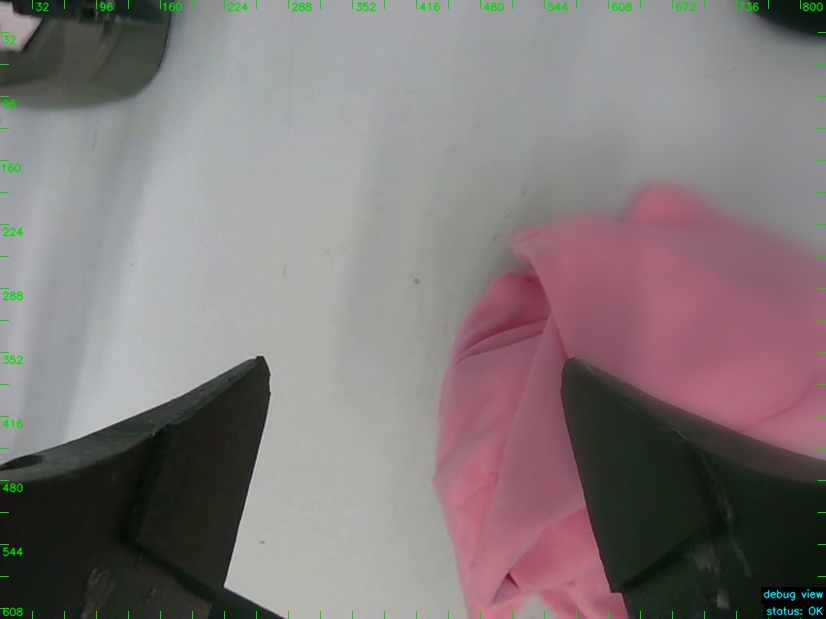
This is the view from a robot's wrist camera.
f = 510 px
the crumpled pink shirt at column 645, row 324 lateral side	right
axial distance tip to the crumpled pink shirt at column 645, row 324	4.9 centimeters
